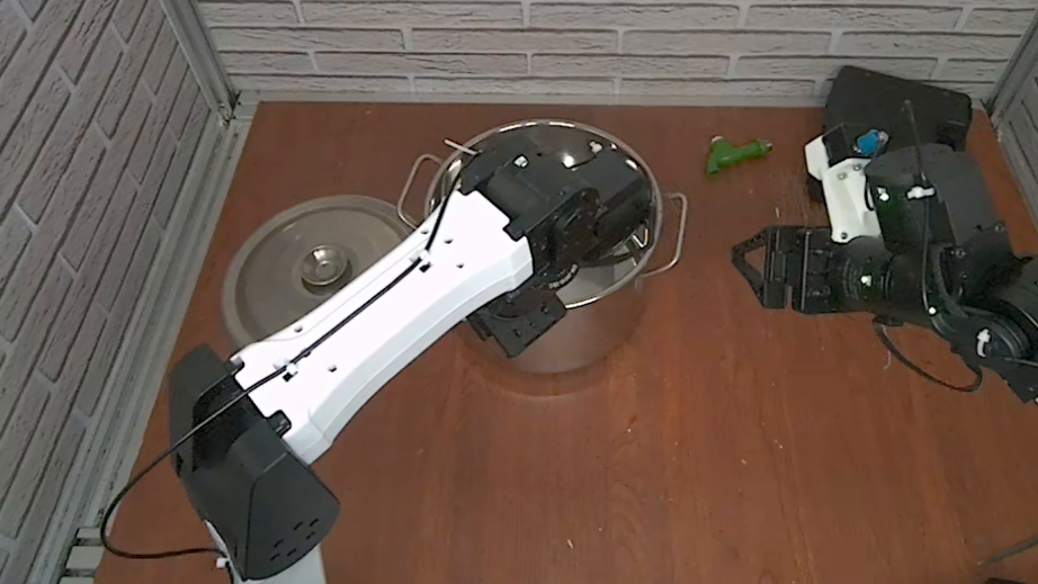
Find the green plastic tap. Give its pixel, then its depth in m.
(722, 153), 1.155 m
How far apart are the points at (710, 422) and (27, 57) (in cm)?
81.3
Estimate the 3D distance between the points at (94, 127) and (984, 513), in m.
1.072
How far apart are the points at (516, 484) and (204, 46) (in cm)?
75.5
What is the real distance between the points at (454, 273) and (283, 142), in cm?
79.0
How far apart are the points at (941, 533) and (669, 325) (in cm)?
35.9
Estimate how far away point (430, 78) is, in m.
1.245
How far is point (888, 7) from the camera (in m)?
1.140
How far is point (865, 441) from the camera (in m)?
0.908
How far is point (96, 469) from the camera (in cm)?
92.7
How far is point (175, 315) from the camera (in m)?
1.020
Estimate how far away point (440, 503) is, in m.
0.860
